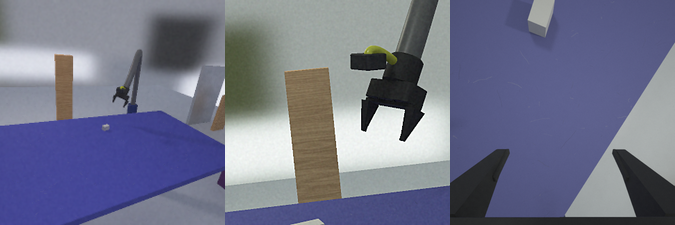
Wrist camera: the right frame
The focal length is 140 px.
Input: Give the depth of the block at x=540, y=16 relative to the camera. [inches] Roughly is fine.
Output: 7
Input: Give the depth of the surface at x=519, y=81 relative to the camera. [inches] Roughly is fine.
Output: 8
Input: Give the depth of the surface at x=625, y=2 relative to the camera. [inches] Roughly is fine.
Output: 9
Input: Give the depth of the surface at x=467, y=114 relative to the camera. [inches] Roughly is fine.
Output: 8
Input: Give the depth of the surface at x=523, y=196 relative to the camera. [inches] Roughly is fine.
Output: 9
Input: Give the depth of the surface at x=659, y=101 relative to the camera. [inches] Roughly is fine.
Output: 49
